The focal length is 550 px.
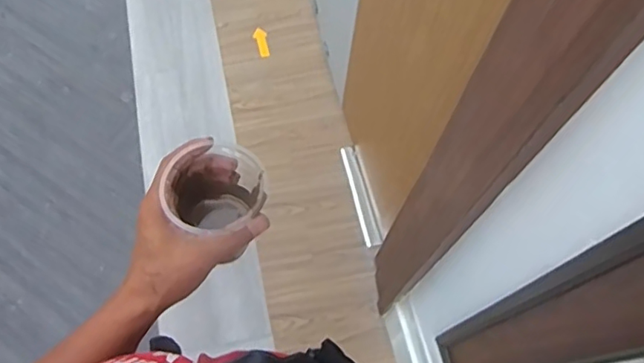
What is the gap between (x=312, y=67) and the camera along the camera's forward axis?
5.849 ft

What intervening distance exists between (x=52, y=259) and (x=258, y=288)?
1.935 feet

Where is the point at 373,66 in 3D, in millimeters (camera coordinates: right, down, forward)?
(117, -267, 1301)

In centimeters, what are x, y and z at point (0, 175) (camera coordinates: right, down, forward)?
(-95.6, -1.7, 154.4)

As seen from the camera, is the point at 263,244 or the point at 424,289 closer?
the point at 424,289

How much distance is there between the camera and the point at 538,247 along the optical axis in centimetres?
68.1

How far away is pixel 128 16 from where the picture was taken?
1.792 metres

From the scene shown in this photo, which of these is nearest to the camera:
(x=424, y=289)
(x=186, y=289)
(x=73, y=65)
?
(x=186, y=289)

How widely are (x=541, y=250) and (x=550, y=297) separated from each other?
59 mm

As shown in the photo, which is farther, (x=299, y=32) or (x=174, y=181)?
(x=299, y=32)

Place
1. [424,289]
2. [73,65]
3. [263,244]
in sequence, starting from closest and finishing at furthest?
1. [424,289]
2. [263,244]
3. [73,65]

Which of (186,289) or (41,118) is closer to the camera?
(186,289)

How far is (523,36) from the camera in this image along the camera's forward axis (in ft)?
1.942

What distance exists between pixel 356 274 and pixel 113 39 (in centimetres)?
110.1

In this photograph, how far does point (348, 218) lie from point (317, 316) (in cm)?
28.4

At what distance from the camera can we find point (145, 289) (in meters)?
0.451

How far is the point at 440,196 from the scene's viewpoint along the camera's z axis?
2.981ft

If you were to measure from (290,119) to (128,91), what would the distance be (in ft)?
1.732

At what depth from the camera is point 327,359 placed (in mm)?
461

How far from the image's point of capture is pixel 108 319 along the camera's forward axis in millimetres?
448

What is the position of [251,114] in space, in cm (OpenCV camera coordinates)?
(-22.2, -21.0, 170.4)

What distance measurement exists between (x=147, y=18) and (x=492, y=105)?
4.755ft

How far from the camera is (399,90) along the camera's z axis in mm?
1185
